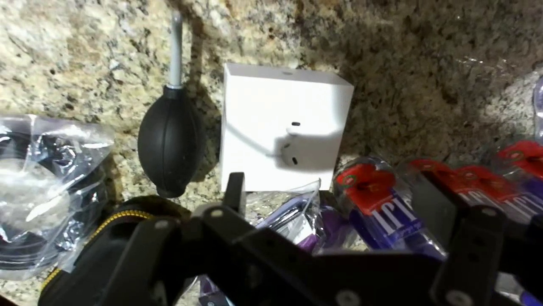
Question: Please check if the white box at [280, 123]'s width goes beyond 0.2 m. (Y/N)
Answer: N

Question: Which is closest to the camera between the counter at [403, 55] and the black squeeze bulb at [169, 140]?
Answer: In the comparison between the counter at [403, 55] and the black squeeze bulb at [169, 140], the closer to the camera is the black squeeze bulb.

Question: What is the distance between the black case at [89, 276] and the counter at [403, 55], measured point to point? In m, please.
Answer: The counter at [403, 55] lies at a distance from the black case at [89, 276] of about 0.35 m.

